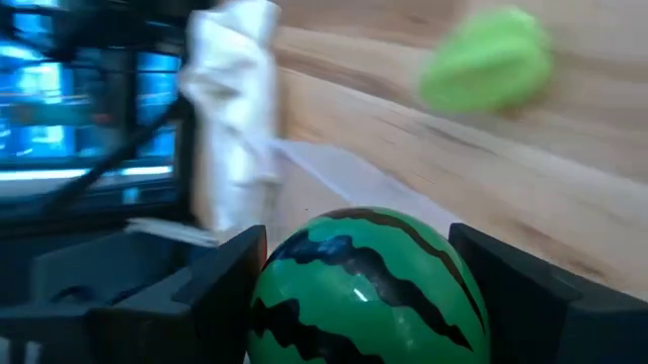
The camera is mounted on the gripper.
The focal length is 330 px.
What distance lies between the striped toy watermelon and the tips of the gripper?
a. 1 centimeter
b. 2 centimeters
c. 8 centimeters
d. 4 centimeters

d

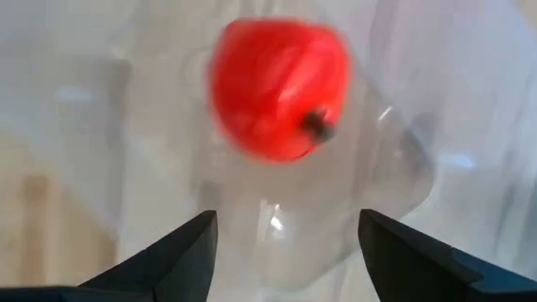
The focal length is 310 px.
What distance lies between the glossy red fruit and the tips of the gripper?
a. 5 centimeters
b. 11 centimeters
c. 21 centimeters
d. 41 centimeters

a

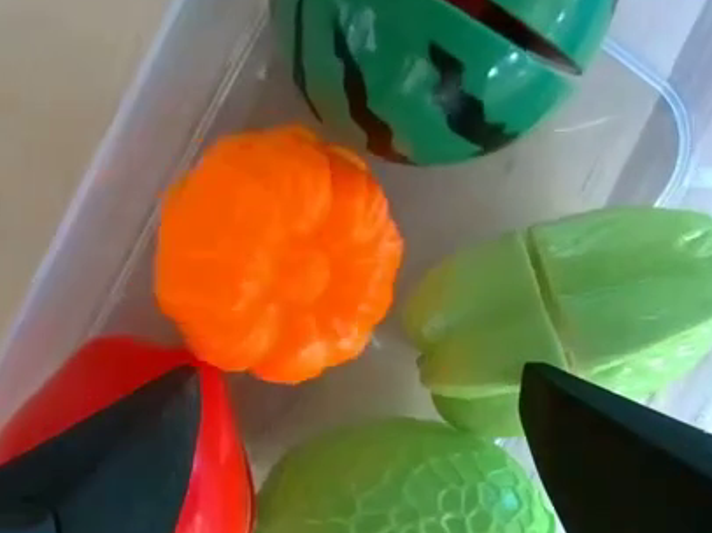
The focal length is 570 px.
What distance lies between the round green watermelon at (439, 58) and the tips of the gripper?
a. 6 centimeters
b. 4 centimeters

a

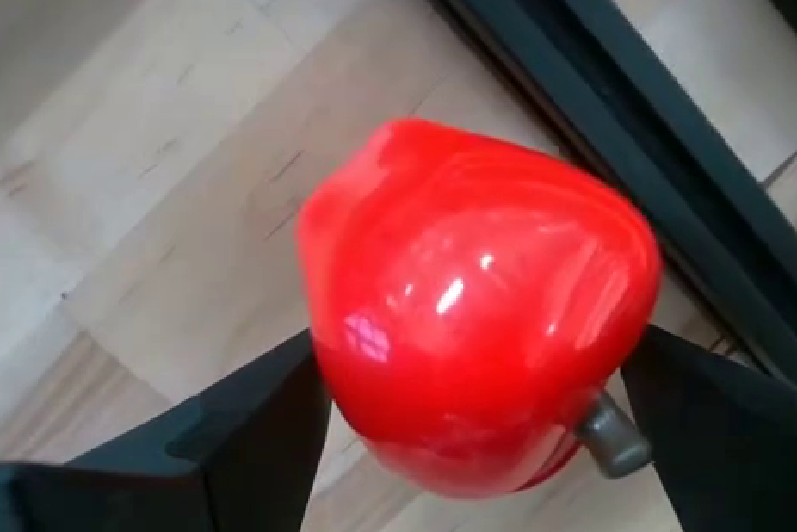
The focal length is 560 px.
What distance lies between the glossy red fruit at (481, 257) and the tips of the gripper?
a. 7 centimeters
b. 14 centimeters
c. 4 centimeters

c

